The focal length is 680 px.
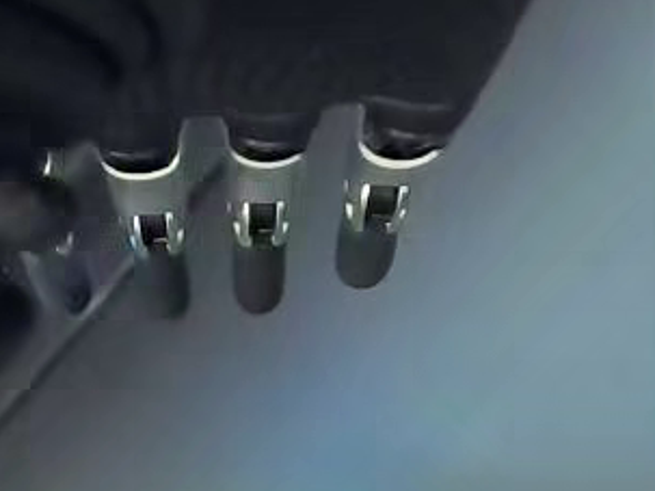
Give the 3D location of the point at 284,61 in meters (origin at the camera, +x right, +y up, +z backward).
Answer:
(-0.005, 0.018, -0.076)

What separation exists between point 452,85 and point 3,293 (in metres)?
0.057

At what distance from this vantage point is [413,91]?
8.8cm

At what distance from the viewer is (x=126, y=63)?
0.208 feet

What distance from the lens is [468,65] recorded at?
86 millimetres

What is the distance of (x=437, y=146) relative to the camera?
0.115 meters

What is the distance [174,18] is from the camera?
0.208 feet

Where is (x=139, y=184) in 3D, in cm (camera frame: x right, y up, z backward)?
(-3.7, 1.2, -13.5)

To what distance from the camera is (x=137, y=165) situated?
0.132 m

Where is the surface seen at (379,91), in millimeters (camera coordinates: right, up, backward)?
(5, 17, -86)

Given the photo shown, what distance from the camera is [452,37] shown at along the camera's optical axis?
0.263 feet

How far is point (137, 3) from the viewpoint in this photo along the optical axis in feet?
0.191

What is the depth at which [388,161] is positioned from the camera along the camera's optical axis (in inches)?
4.86
